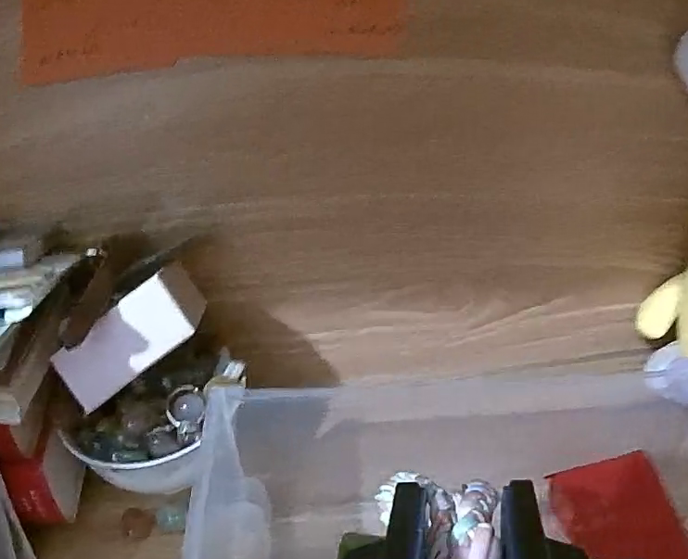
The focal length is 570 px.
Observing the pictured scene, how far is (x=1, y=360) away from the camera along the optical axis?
0.21 meters

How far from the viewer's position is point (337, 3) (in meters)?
0.27

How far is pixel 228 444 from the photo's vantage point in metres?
0.25

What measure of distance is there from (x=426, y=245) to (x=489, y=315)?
7.0 centimetres

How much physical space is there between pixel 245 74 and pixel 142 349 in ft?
0.48

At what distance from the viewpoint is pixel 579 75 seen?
30.2 cm

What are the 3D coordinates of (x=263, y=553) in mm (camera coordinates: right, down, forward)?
(-44, 130, 252)

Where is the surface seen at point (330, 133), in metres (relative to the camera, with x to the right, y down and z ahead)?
(-0.009, -0.080, 0.305)

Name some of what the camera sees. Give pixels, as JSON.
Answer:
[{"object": "clear plastic box", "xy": [431, 400]}]

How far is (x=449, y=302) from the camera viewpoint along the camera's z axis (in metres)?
0.36

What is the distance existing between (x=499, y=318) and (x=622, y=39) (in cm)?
20.1

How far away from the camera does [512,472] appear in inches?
11.25

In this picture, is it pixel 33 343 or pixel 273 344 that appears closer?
pixel 33 343

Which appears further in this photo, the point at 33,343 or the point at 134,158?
the point at 134,158

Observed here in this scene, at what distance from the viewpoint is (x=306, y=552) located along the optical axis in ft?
0.85

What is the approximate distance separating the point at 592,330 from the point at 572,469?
15.4 centimetres

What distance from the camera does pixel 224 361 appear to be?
30.3 centimetres

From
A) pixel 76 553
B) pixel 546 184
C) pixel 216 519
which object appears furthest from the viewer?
pixel 546 184
